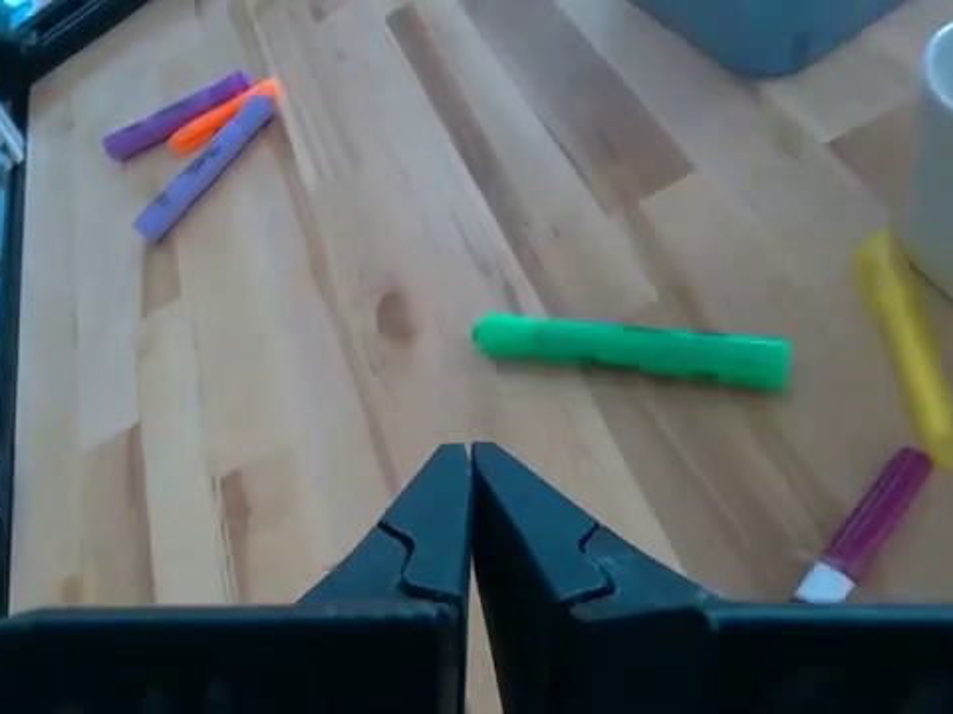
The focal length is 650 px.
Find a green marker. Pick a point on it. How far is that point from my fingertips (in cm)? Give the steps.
Where the fingertips would meet: pixel (476, 467), depth: about 10.9 cm
Green marker: pixel (739, 359), depth: about 23.0 cm
Ahead = object depth - fingertip depth = 23.0 - 10.9 = 12.1 cm
Right of the fingertips: about 10.6 cm
Down from the fingertips: about -1.8 cm
Total distance = sqrt(ahead^2 + right^2 + down^2) = sqrt(12.1^2 + 10.6^2 + (-1.8)^2) = 16.2 cm
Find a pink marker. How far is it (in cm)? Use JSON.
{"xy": [840, 568], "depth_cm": 19.8}
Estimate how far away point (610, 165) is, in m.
0.304
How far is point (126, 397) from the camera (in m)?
0.368
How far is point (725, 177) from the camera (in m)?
0.278
